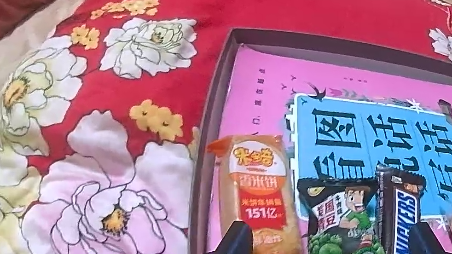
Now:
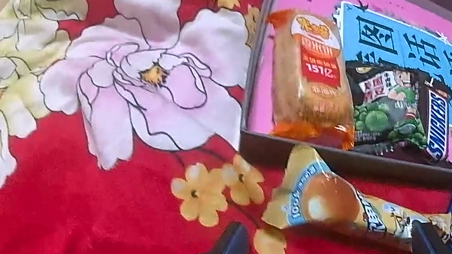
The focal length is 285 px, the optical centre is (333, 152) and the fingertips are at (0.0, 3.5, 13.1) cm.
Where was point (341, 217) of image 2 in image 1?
out of view
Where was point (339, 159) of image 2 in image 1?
out of view
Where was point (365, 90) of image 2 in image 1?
[318, 217]
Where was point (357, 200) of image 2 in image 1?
out of view
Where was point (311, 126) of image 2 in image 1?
out of view
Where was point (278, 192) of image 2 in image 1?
out of view
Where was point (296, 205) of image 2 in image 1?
out of view
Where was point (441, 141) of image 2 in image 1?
[410, 251]
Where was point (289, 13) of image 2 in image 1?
[228, 141]
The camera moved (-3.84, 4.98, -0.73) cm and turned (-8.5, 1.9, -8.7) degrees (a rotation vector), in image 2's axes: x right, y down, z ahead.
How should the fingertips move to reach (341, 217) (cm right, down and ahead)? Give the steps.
In image 1: out of view, so can't triangulate
Depth ≈ 12.4 cm
Right of the camera = (x − centre x) × depth / focal length = (341 − 333) × 12.4 / 285 = 0.3 cm
Down from the camera = (y − centre y) × depth / focal length = (217 − 152) × 12.4 / 285 = 2.8 cm
From the fingertips = (right, down, depth) − fingertips = (0.3, 2.8, 12.4) − (0.0, 3.5, 13.1) = (0.3, -0.7, -0.7) cm
Would closing now pinch that exact spot? yes
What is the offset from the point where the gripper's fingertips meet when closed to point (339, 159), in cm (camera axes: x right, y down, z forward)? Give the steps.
In image 1: out of view, so can't triangulate
Depth ≈ 14.0 cm
Right of the camera = (x − centre x) × depth / focal length = (339 − 333) × 14.0 / 285 = 0.3 cm
Down from the camera = (y − centre y) × depth / focal length = (159 − 152) × 14.0 / 285 = 0.3 cm
From the fingertips = (right, down, depth) − fingertips = (0.3, 0.3, 14.0) − (0.0, 3.5, 13.1) = (0.3, -3.2, 0.9) cm
Would closing now pinch that exact spot? no
